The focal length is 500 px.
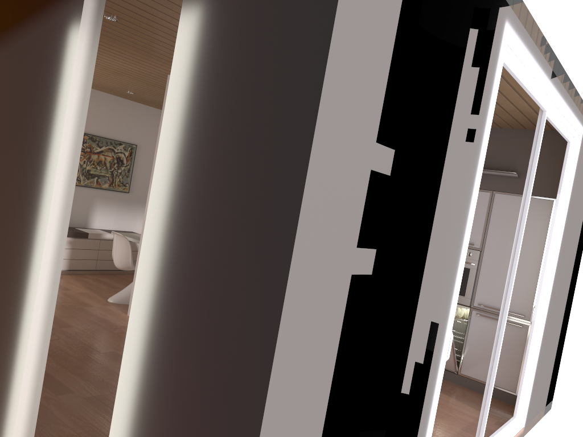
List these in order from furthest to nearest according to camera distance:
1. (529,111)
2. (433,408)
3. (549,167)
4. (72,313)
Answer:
(72,313), (549,167), (529,111), (433,408)

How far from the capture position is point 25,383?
235cm

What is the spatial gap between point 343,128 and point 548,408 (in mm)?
4970

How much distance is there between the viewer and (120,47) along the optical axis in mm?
4680

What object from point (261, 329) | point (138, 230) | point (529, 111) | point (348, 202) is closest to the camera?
point (261, 329)

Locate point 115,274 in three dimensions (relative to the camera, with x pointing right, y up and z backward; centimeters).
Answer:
(-268, -86, -770)

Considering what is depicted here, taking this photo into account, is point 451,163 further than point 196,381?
Yes

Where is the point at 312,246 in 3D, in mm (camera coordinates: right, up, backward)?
(63, -82, -1500)

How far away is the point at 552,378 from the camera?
16.7ft

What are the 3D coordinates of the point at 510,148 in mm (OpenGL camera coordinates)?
(2228, 708, -5125)

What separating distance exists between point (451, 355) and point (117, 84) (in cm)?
533

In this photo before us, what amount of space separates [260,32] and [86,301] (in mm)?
5111

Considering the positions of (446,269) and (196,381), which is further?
(446,269)

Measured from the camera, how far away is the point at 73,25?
232 centimetres

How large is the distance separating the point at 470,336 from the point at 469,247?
91cm

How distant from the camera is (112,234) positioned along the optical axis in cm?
664

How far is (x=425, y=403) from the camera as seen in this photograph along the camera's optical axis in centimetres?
243

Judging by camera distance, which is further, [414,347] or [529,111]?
[529,111]

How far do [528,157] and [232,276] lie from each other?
4.35 m

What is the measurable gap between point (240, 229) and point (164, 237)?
0.37 m

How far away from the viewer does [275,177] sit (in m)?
1.49

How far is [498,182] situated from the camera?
5172 mm

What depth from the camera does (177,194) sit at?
5.79 ft
